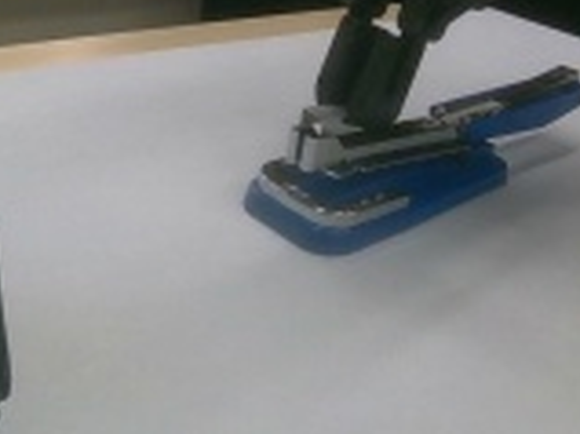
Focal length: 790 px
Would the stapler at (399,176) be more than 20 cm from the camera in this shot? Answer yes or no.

yes

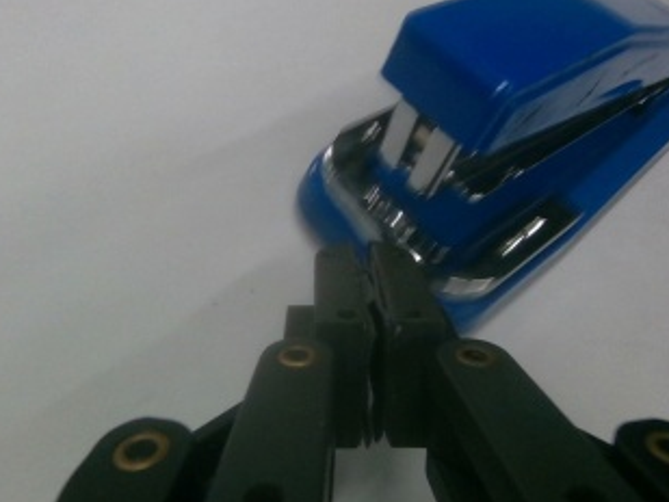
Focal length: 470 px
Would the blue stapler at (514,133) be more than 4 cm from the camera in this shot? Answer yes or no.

yes

